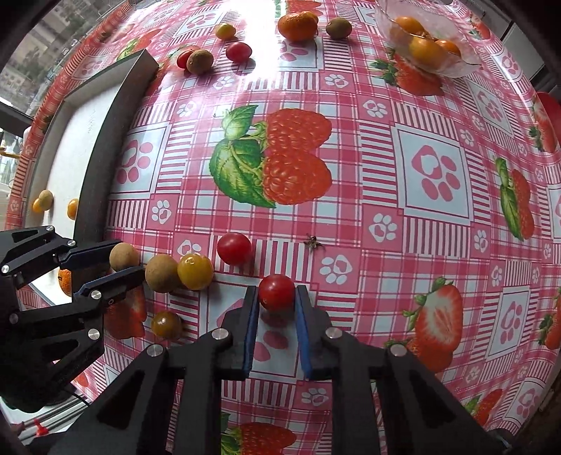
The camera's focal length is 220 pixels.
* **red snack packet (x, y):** No red snack packet visible
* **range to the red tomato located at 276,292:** 0.11 metres
